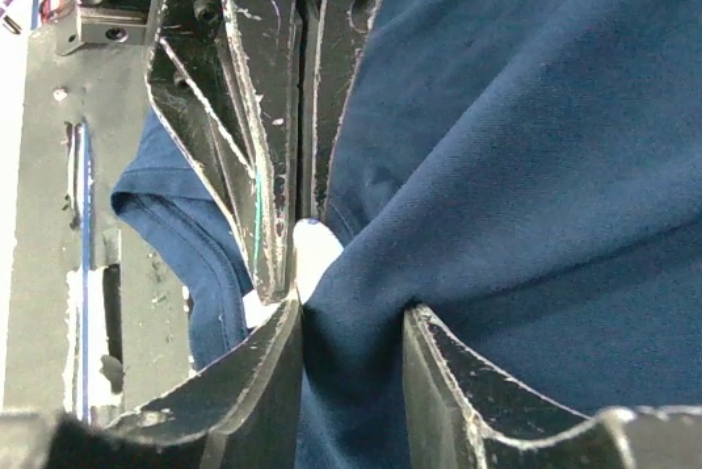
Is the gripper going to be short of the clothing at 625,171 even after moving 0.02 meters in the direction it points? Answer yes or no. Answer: yes
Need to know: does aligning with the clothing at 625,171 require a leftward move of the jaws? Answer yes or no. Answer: no
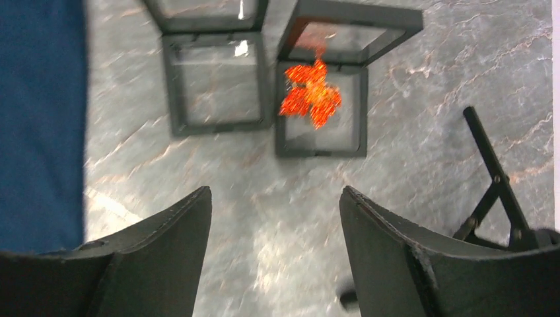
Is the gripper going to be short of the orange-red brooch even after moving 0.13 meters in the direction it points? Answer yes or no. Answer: no
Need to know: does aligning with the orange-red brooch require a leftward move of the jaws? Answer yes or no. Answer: no
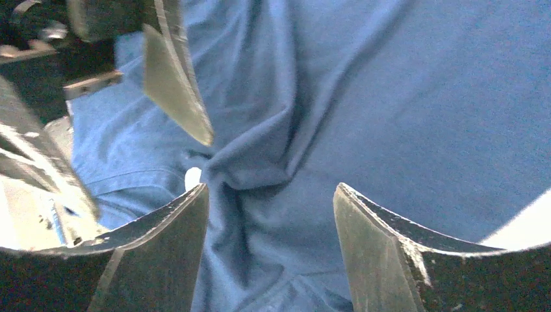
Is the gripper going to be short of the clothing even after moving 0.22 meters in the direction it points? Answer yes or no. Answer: no
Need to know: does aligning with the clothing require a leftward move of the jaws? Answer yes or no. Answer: no
